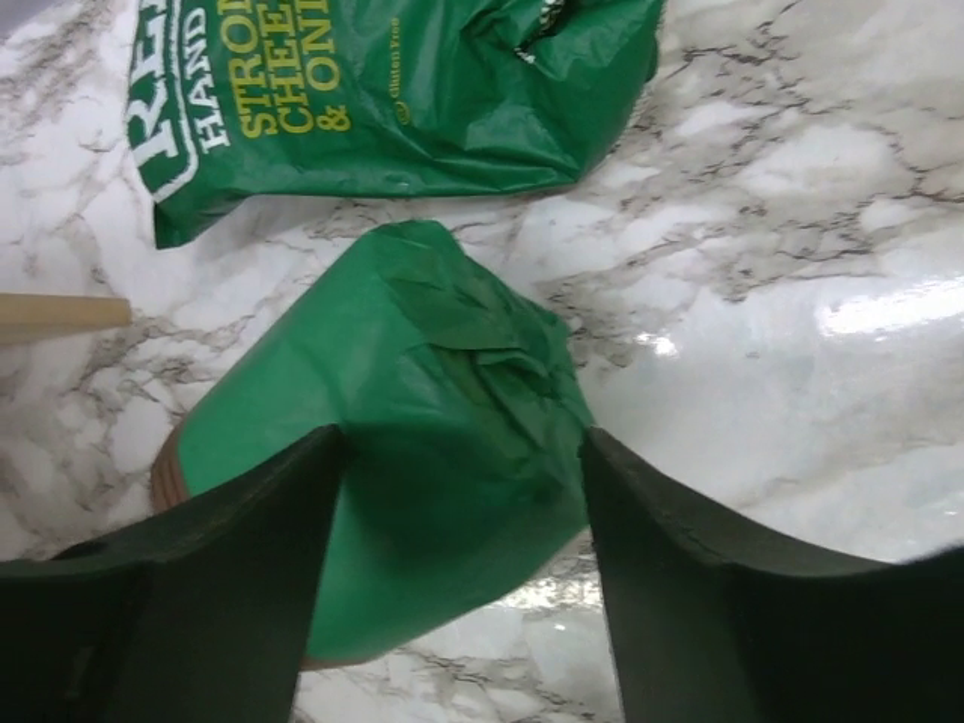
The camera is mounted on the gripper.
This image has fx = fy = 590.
> How far away along the pointing direction is the snack bag at <392, 91> from the gripper fingertips? In millimetres, please. Number only.
130
> How far away along the pointing direction is the green-wrapped paper towel roll at <430, 362> from the gripper fingertips? In millimetres, please. Number only.
10
> Lateral offset direction of the snack bag at <392, 91> relative to the TCP: left or right?
left
